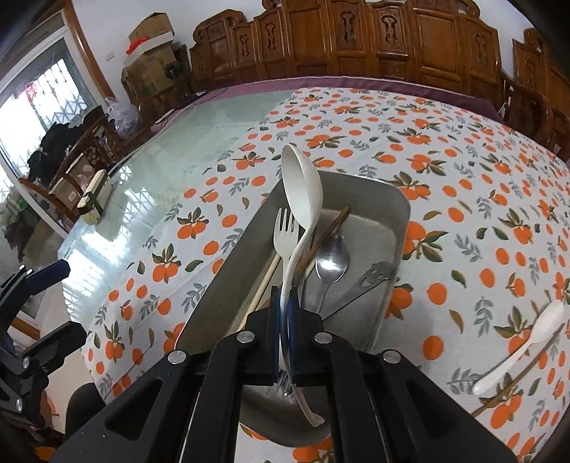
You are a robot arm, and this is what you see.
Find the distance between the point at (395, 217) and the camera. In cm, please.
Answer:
18.2 cm
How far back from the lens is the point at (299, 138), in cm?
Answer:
34.7 cm
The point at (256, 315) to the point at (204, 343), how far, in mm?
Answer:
93 mm
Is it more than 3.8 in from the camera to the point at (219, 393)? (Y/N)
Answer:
N
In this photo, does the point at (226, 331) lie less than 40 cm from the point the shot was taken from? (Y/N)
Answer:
Y
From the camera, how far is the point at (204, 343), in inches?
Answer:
6.2 in
